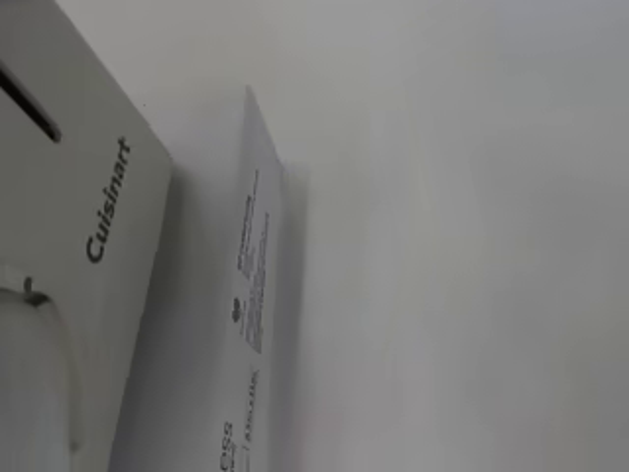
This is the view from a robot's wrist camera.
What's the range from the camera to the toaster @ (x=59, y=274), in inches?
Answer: The camera is separated from the toaster @ (x=59, y=274) by 6.0 in.
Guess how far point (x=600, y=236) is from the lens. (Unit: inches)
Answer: Point (x=600, y=236) sits 9.4 in from the camera.
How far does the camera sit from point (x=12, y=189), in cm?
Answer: Measured from the camera, point (x=12, y=189) is 13.8 cm away.
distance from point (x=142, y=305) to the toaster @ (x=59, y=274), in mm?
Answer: The vector from point (x=142, y=305) to the toaster @ (x=59, y=274) has a length of 45 mm.
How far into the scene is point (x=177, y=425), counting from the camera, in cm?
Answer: The depth of point (x=177, y=425) is 17.8 cm.
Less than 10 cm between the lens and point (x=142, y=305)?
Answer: Nope.
